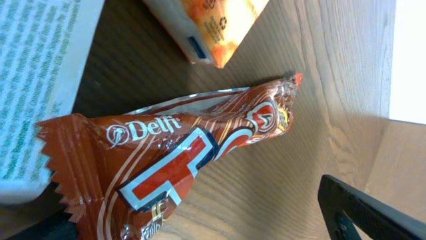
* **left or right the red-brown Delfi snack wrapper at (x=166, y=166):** left
